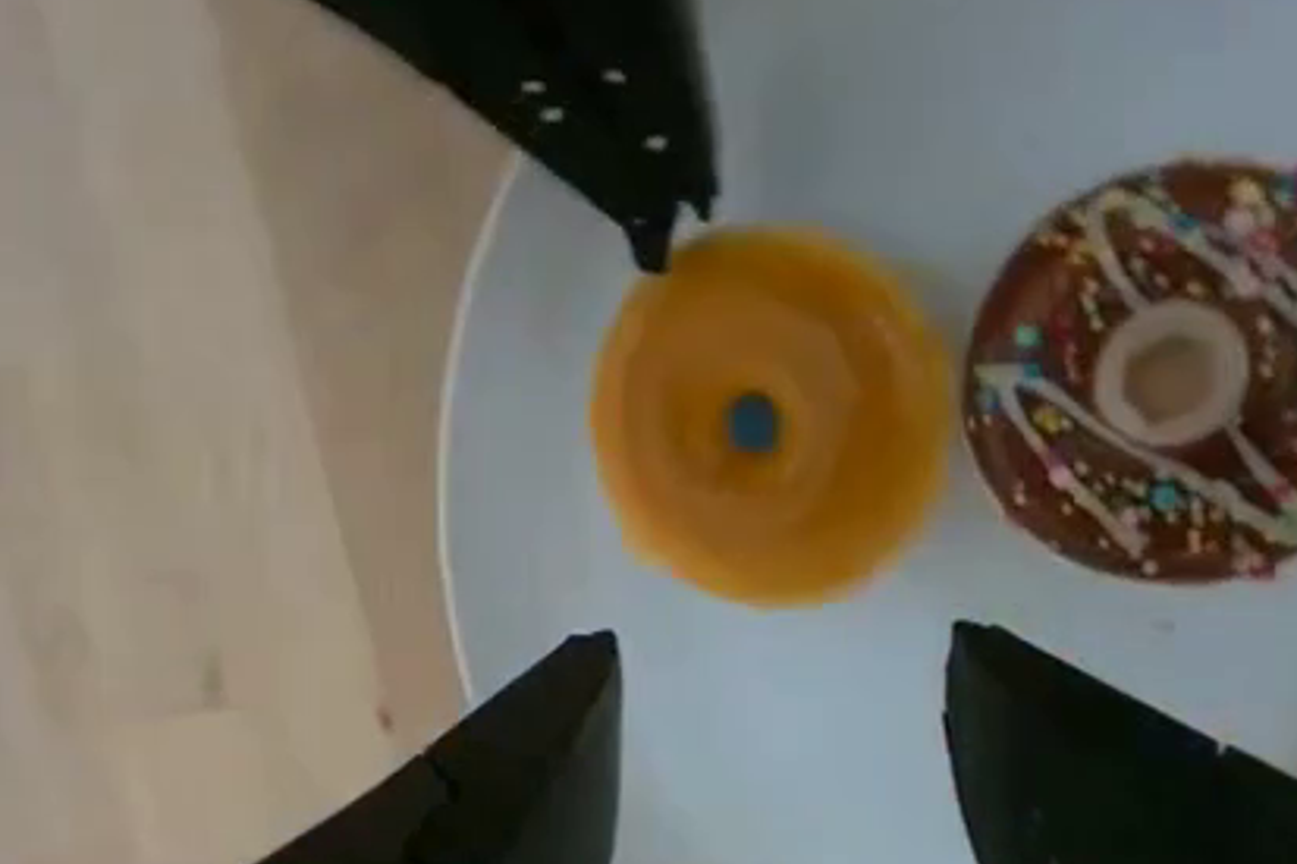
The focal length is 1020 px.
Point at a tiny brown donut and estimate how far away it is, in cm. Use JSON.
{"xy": [1198, 334], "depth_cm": 10.8}
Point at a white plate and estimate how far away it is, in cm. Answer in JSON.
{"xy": [975, 51], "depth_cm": 12.8}
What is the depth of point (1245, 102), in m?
0.116
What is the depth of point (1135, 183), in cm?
10.8
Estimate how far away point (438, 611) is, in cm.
19.0
